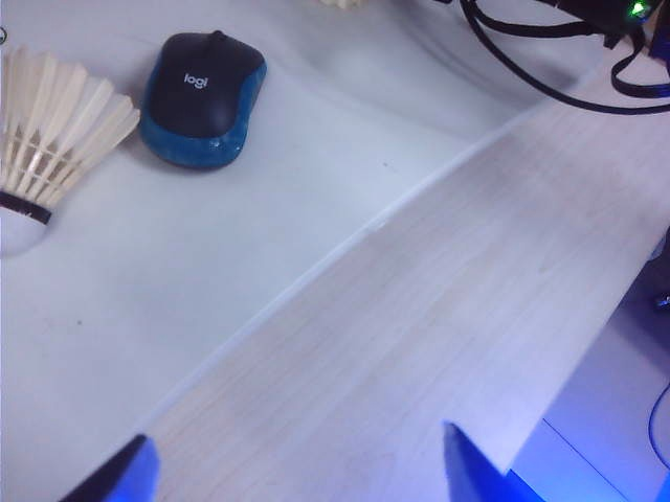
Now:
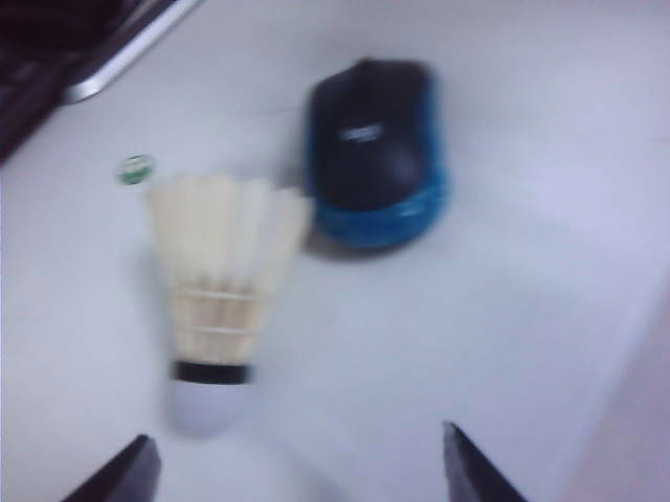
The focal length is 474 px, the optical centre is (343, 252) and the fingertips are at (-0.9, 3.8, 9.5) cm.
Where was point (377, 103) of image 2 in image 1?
[215, 65]
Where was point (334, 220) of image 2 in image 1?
[152, 131]
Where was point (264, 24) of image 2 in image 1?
out of view
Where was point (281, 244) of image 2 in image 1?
[105, 133]
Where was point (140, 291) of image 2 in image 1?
out of view
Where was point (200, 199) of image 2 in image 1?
[54, 76]
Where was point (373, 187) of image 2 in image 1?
[191, 121]
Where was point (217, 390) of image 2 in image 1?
[26, 221]
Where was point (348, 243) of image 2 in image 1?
[160, 154]
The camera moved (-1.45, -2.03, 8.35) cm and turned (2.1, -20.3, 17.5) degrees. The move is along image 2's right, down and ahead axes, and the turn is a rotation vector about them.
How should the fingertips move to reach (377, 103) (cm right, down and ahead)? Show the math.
Match in image 1: (215, 65)
Lens distortion: small
Without the rotation = (215, 65) rotated by (-2.1, 20.3, -17.5) degrees = (340, 113)
Disparity in x = 340 - 377 = -37 px
Pixels from centre = 340 - 343 = -3 px
Depth = (focal length * move right - pixels from centre * move ahead) / disparity = (474 * (-1.45) - (-3) * 8.35) / (-37) = (-687.3 - (-25.05)) / (-37) = -662.25 / (-37) = 17.9 cm
Right of the camera = (x - centre x) * depth / focal length = (377 - 343) * 17.9 / 474 = 1.3 cm
Down from the camera = (y - centre y) * depth / focal length = (103 - 252) * 17.9 / 474 = -5.6 cm
Offset = (right, down, depth) - fingertips = (1.3, -5.6, 17.9) - (-0.9, 3.8, 9.5) = (2.2, -9.4, 8.4) cm
Would the fingertips close on that exact spot? no
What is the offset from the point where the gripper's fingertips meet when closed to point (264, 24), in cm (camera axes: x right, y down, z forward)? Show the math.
Match in image 1: out of view, so can't triangulate
Depth ≈ 27.8 cm
Right of the camera = (x - centre x) * depth / focal length = (264 - 343) * 27.8 / 474 = -4.6 cm
Down from the camera = (y - centre y) * depth / focal length = (24 - 252) * 27.8 / 474 = -13.4 cm
Offset = (right, down, depth) - fingertips = (-4.6, -13.4, 27.8) - (-0.9, 3.8, 9.5) = (-3.7, -17.2, 18.3) cm
Would the fingertips close on that exact spot? no
